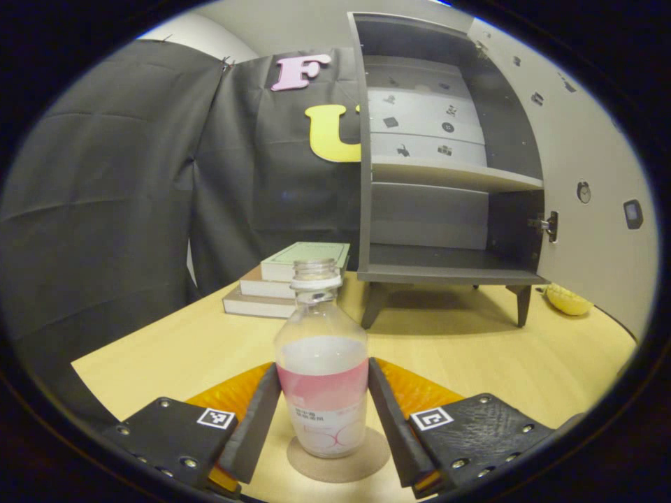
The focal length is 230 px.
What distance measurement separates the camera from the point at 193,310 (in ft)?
1.535

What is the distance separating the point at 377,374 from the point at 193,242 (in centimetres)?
104.7

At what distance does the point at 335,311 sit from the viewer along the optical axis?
0.423 ft

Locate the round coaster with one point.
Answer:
(338, 457)

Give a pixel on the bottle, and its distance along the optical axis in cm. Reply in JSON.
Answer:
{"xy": [322, 370], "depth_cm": 10.7}

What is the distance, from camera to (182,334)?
13.79 inches

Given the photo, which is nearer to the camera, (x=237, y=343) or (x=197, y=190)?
(x=237, y=343)

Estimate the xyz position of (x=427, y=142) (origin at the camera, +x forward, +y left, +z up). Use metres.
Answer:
(0.578, -0.290, 0.383)

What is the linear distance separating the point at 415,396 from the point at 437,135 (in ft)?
2.442

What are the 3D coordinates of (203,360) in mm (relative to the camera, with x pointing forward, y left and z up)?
(290, 222, -211)

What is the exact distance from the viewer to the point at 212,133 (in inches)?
31.41

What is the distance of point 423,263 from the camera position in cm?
42.2

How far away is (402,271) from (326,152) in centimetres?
67.5

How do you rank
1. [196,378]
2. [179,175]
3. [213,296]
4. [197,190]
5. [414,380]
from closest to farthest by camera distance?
[414,380] → [196,378] → [213,296] → [179,175] → [197,190]

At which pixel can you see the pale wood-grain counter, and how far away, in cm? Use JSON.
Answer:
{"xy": [493, 356], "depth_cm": 28.9}

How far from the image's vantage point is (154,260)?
2.218ft

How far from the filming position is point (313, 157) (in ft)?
2.703

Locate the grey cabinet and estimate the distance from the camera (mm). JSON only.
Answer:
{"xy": [444, 272], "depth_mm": 359}

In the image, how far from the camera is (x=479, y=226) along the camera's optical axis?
57.6 centimetres

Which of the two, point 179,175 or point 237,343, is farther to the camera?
point 179,175

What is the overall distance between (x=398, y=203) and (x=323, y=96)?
696mm
